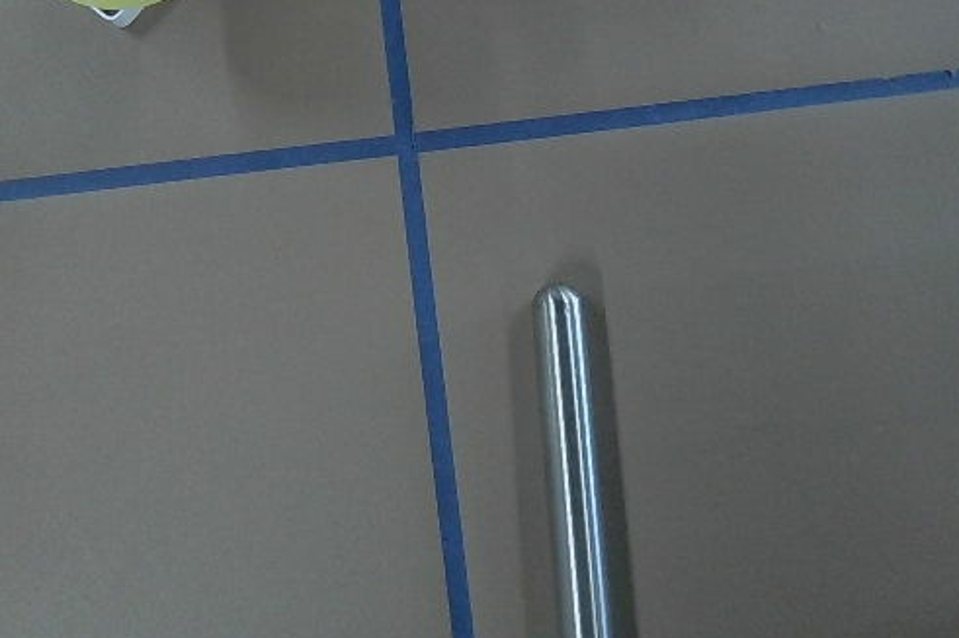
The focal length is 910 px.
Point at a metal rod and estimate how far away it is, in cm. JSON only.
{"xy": [559, 307], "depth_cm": 41.2}
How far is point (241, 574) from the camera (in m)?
0.415
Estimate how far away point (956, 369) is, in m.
0.427
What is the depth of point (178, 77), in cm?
43.2
